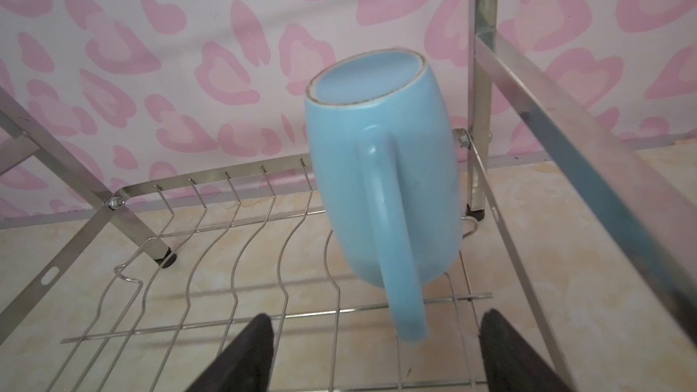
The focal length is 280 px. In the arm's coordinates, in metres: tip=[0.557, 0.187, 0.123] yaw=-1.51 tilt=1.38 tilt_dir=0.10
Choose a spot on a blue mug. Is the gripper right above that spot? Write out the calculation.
Blue mug: at (383, 186)
Spot straight below the gripper: below the picture
Offset right in the picture ≈ 0.010 m
Offset up in the picture ≈ 0.038 m
Picture right, in the arm's axes = (cos(yaw), sin(yaw)) = (cos(-1.51), sin(-1.51)) = (0.061, -0.998)
Picture up, in the arm's axes = (-sin(yaw), cos(yaw)) = (0.998, 0.061)
Move = offset right × picture right + offset up × picture up = 0.010 × (0.061, -0.998) + 0.038 × (0.998, 0.061) = (0.039, -0.008) m
Goal = tip + move = (0.557, 0.187) + (0.039, -0.008) = (0.596, 0.179) m
Length of the move = √(0.039² + (-0.008)²) = 0.040 m
Lined up (within 0.02 m)? 0.040 ≥ 0.02, so no
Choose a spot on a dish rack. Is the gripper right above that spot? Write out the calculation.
Dish rack: at (486, 4)
Spot straight below the gripper: below the picture
Offset right in the picture ≈ 0.076 m
Offset up in the picture ≈ 0.122 m
Picture right, in the arm's axes = (cos(yaw), sin(yaw)) = (cos(-1.51), sin(-1.51)) = (0.061, -0.998)
Picture up, in the arm's axes = (-sin(yaw), cos(yaw)) = (0.998, 0.061)
Move = offset right × picture right + offset up × picture up = 0.076 × (0.061, -0.998) + 0.122 × (0.998, 0.061) = (0.126, -0.068) m
Goal = tip + move = (0.557, 0.187) + (0.126, -0.068) = (0.683, 0.119) m
Length of the move = √(0.126² + (-0.068)²) = 0.143 m
Lined up (within 0.02 m)? 0.143 ≥ 0.02, so no
